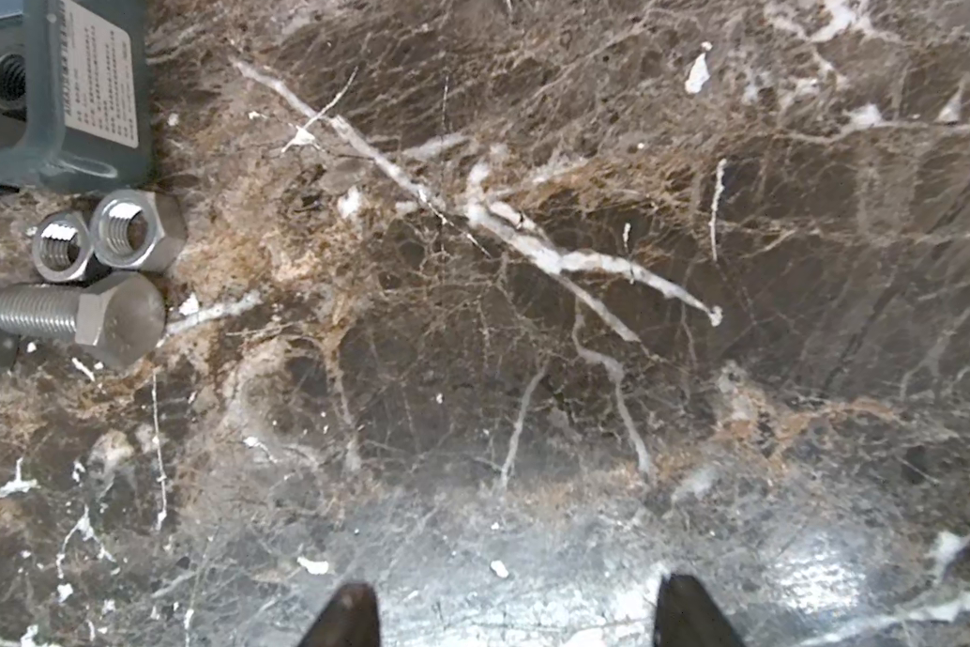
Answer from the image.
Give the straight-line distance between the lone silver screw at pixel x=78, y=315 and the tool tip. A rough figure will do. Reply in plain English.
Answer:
The gap from the gripper tips to the lone silver screw at pixel x=78, y=315 is around 16 cm.
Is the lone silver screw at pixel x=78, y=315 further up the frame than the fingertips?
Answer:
Yes.
